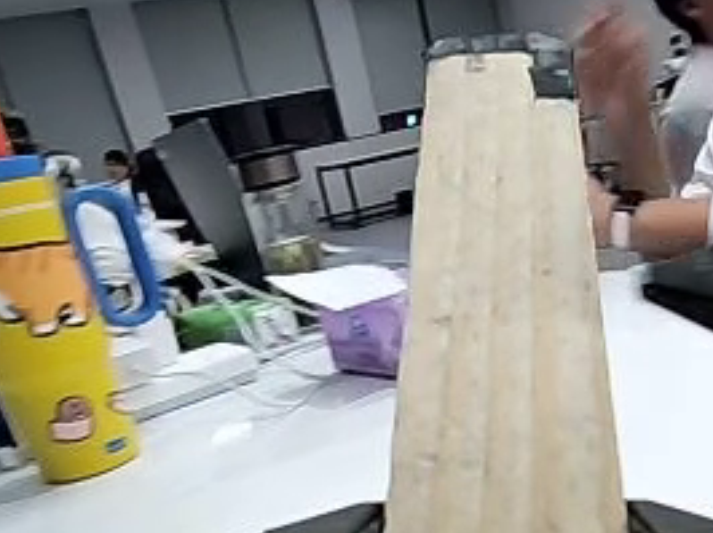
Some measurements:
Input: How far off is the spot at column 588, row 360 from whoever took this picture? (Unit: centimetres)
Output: About 9.3 centimetres.
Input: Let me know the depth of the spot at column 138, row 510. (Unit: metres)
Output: About 0.488 metres.
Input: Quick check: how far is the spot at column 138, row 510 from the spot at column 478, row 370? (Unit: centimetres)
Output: About 43.8 centimetres.
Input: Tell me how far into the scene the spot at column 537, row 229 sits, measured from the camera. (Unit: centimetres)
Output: About 11.3 centimetres.
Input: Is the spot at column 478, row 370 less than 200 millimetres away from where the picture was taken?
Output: Yes.
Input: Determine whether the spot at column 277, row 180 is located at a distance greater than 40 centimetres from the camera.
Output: Yes.
